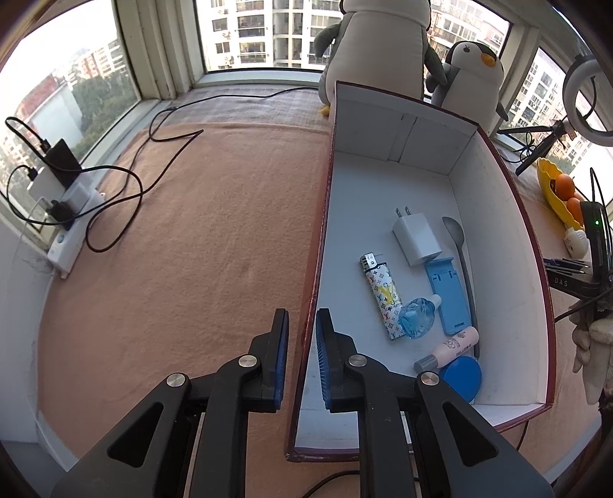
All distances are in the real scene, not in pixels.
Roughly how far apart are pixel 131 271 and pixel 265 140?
24.1cm

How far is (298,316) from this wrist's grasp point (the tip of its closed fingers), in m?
0.068

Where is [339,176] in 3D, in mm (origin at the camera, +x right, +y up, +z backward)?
(44, 93, -268)

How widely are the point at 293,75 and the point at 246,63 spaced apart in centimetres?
12.0

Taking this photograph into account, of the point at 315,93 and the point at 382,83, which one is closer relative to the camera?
the point at 382,83

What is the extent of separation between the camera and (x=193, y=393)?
0.064m

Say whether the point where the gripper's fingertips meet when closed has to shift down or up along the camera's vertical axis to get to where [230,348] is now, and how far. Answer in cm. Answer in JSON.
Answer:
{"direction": "down", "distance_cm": 4.4}

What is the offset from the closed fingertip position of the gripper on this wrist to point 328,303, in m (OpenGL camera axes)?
(0.023, -0.007, -0.069)

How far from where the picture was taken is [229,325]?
7.46 inches

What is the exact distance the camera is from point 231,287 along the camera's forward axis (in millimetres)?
205

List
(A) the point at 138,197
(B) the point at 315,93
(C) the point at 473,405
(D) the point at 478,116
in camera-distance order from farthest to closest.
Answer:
(B) the point at 315,93, (D) the point at 478,116, (A) the point at 138,197, (C) the point at 473,405

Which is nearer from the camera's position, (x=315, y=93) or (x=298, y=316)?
(x=298, y=316)

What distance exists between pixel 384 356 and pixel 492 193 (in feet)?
0.672

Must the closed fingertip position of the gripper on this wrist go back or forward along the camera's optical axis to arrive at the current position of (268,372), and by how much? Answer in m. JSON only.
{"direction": "back", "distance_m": 0.057}

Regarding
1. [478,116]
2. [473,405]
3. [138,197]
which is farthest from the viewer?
[478,116]

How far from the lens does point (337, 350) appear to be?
0.085 meters

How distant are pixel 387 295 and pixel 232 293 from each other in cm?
13.7

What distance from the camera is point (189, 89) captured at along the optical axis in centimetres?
39.7

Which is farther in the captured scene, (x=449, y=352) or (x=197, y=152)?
(x=197, y=152)

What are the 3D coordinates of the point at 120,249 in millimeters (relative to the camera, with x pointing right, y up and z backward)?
(-212, 6, -217)

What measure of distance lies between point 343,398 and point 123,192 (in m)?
0.354

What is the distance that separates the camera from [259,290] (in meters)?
0.205

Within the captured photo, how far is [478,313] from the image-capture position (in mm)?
194

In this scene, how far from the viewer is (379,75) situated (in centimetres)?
26.2

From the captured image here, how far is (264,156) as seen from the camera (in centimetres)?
28.4

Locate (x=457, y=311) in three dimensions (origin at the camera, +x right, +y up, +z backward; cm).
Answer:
(15.5, -5.7, -19.4)

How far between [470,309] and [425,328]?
79mm
